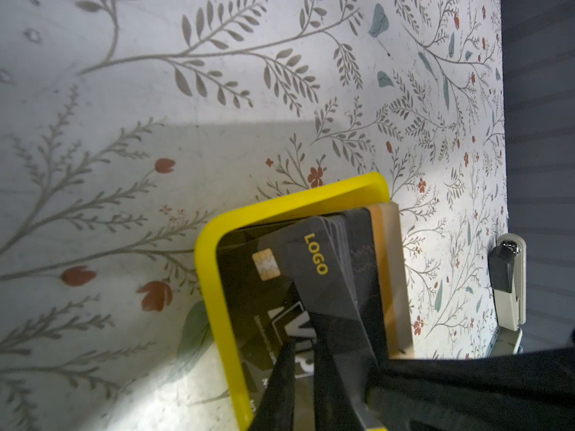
Question: depth check: pixel <498, 35> beyond pixel <353, 315>? Write 1 for yes and 0 for no.
Answer: 1

Question: How far away does pixel <60, 413> sit from the point where this was shot?
Answer: 82 mm

Question: Which is closest to the camera between pixel <526, 103> and pixel <47, 414>?
Answer: pixel <47, 414>

Question: Estimate the distance between the camera and pixel <220, 36>.
Answer: 110 mm

Question: Does pixel <83, 69> sit beyond the 40 mm mark from the camera? Write 1 for yes and 0 for no.
Answer: 1

Question: need distance pixel <220, 36> to pixel <353, 315>
Answer: 125 mm

